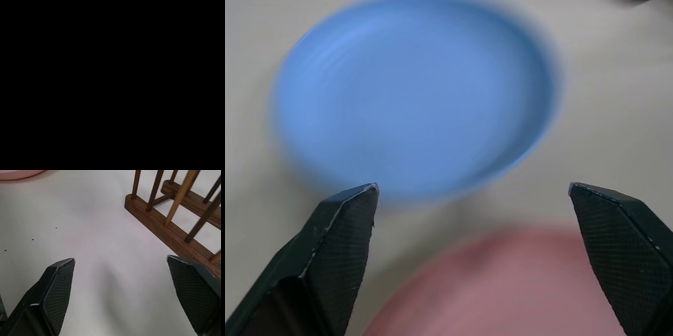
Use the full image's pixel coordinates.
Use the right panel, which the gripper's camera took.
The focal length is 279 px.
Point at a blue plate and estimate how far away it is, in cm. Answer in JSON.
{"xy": [414, 97], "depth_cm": 20.1}
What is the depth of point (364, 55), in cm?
22.4
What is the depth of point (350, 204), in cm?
7.8
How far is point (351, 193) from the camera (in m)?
0.085
